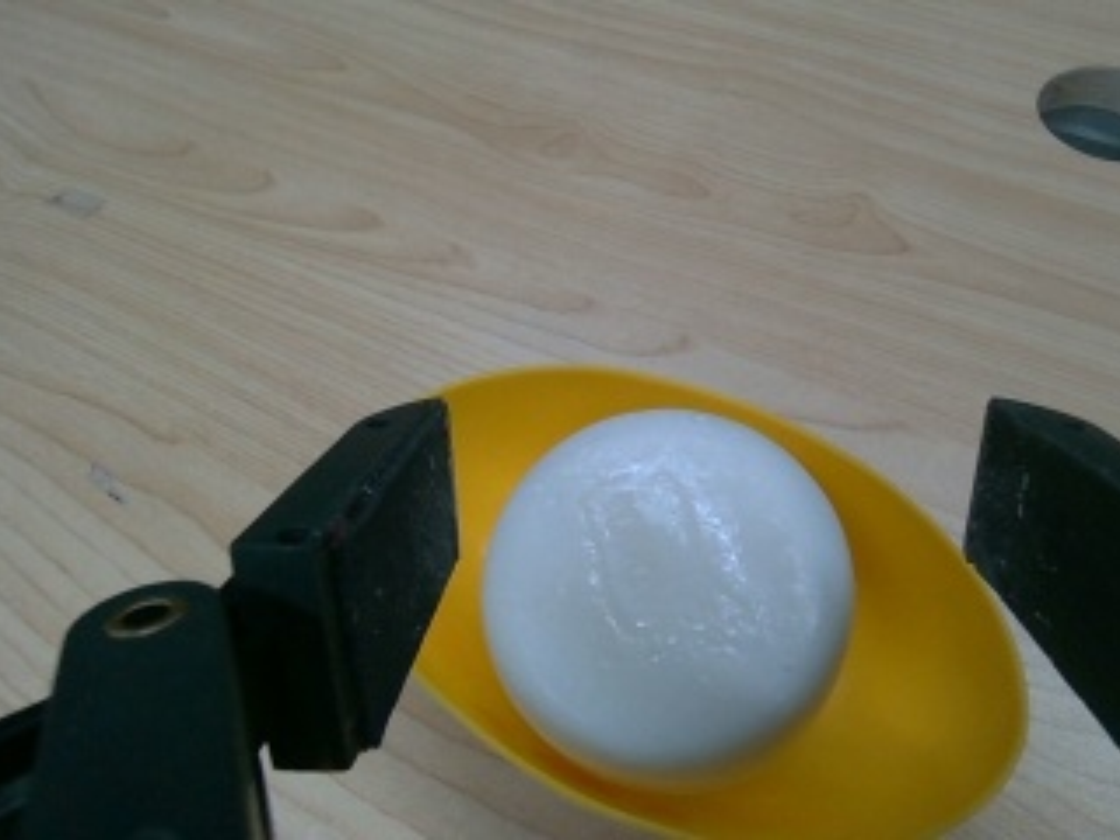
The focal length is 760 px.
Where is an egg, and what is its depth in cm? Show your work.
Location: (670, 582)
Edges: (668, 411), (668, 785)
Apparent size = 785 - 411 = 374 px
True size: about 6.3 cm
Distance = focal length * true size / apparent size = 760 * 6.3 / 374 = 12.8 cm
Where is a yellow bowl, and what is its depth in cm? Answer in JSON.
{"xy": [901, 757], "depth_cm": 12.8}
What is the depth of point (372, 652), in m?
0.07
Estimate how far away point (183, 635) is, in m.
0.06
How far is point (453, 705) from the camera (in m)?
0.12
